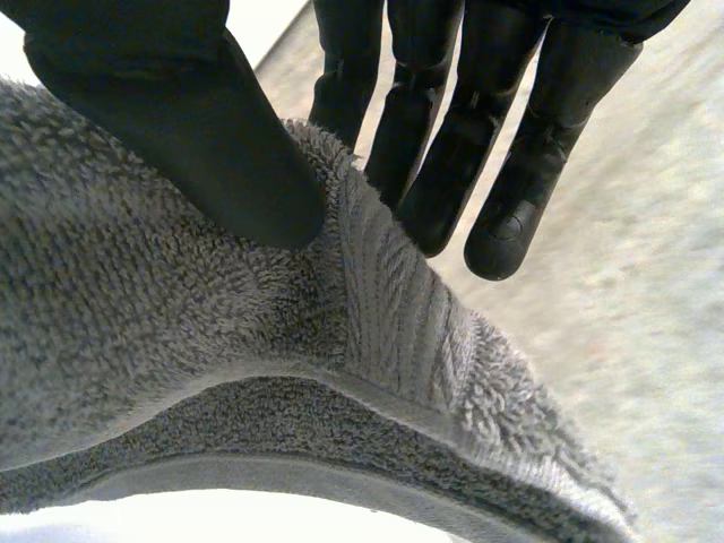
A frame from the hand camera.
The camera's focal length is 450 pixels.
[request] How far away does the spot at pixel 674,296 sit from the point where this was shot, in millimeters? Just the number.
[reply] 486
[request] The spot at pixel 492,257 from the spot at pixel 655,239, distance, in millimeters? Just the number.
[reply] 491
[request] Is the spot at pixel 630,163 farther from the camera than the spot at pixel 434,223, or is it the other way around?
[reply] spot at pixel 630,163
[request] what is distance between the spot at pixel 674,296 and the spot at pixel 596,375
Answer in millimeters. Just the number.
[reply] 120
[request] Tell me how far into the scene the spot at pixel 655,239 sits, measured from the camera. Answer in millimeters. Just the number.
[reply] 503
[request] Work out how far the spot at pixel 434,223 is from the spot at pixel 630,163. Answer in millimeters. Just the number.
[reply] 513
[request] Please tell me the depth of the spot at pixel 596,375 as seen from the camera. Answer in millimeters. Just the number.
[reply] 504
